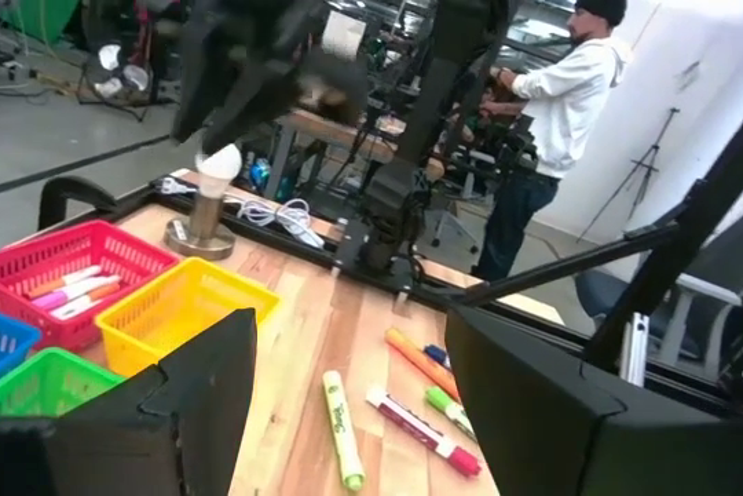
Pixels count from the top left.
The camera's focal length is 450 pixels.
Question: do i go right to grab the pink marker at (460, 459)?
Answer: Yes

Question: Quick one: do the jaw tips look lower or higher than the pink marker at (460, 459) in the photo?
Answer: Higher

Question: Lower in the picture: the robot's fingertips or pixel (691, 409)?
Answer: Pixel (691, 409)

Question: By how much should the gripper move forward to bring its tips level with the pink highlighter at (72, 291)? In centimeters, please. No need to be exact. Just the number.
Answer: 30

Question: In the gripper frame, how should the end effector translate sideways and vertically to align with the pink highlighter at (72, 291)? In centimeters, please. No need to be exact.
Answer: left by 25, then down by 13

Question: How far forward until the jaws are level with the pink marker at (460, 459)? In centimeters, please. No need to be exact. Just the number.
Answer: 22

